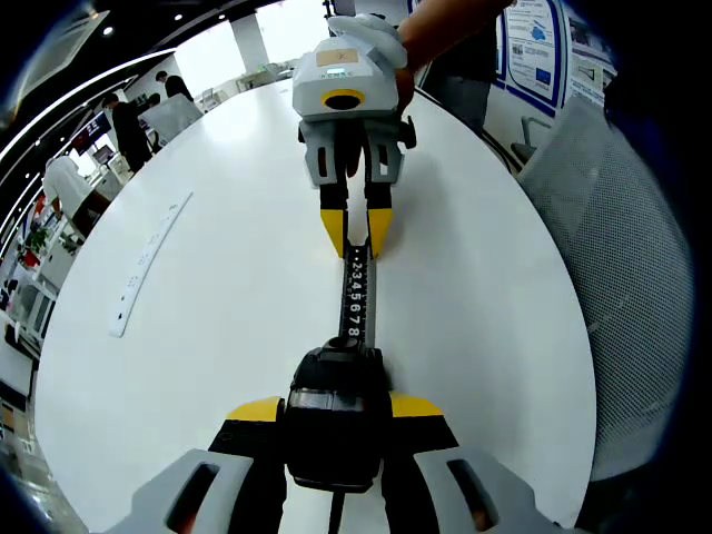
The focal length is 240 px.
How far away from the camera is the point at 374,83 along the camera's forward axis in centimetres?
10.5

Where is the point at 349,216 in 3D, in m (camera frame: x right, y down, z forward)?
(0.008, -0.073, 0.262)

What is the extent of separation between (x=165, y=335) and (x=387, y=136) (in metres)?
0.30

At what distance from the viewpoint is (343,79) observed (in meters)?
0.10

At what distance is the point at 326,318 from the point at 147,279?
0.926 ft

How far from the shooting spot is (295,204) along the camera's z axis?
28.8cm

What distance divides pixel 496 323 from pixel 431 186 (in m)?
0.19

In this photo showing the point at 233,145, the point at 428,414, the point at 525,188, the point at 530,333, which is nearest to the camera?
the point at 428,414

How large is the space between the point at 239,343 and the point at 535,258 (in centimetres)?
31.9

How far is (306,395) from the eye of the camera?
8.7 cm

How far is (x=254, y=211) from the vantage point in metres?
0.29

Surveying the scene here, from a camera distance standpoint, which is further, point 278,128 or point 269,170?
point 278,128

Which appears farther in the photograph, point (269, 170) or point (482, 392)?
point (269, 170)

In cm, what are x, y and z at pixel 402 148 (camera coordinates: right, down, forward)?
(9.9, -21.9, 34.1)

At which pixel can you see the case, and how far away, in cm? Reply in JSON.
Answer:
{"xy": [336, 415], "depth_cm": 8.2}

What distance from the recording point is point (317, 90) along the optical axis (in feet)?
0.36

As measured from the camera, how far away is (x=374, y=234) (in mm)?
206

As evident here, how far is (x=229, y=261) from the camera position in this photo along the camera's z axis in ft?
0.82
